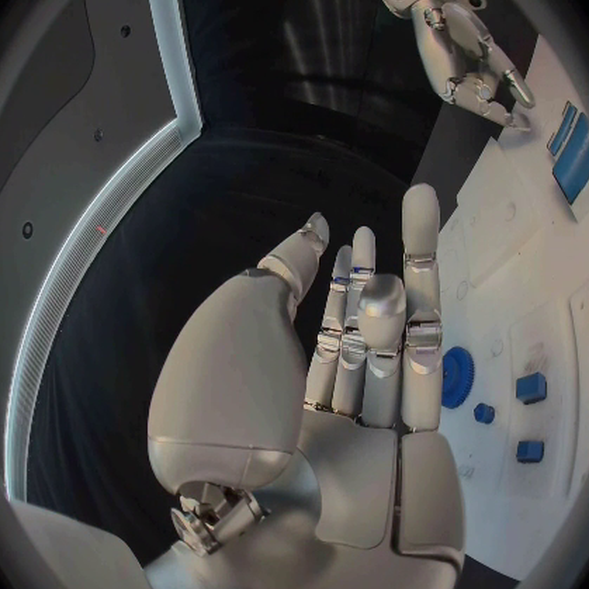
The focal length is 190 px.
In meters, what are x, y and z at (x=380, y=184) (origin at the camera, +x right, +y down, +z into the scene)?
(0.422, -0.435, 0.833)

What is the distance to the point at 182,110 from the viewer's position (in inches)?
42.87

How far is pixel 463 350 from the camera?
16.4 cm

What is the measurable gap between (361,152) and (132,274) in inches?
55.16

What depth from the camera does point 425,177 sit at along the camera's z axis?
41.4 cm

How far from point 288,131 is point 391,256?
923mm

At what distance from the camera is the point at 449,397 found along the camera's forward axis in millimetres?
160

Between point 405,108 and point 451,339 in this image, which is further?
point 405,108

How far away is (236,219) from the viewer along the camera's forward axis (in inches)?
33.50

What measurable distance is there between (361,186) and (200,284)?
2.703 ft

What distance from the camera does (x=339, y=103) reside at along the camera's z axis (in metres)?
0.839

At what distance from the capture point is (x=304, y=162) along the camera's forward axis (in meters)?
0.939

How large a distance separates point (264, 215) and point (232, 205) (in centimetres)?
19.7

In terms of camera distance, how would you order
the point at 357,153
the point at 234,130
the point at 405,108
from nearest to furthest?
the point at 405,108 → the point at 357,153 → the point at 234,130

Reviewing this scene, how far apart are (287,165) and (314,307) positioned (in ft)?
2.204

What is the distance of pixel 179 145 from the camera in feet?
3.986

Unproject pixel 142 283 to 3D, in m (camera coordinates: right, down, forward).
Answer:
(-0.789, -0.050, 0.812)

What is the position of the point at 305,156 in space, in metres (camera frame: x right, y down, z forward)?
(0.061, -0.611, 0.958)

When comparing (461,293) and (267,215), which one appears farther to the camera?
(267,215)

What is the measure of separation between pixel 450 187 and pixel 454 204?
4.6cm

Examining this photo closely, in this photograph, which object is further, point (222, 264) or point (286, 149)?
point (286, 149)

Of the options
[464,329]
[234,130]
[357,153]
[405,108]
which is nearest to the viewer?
[464,329]

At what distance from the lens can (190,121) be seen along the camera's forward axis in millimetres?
1190
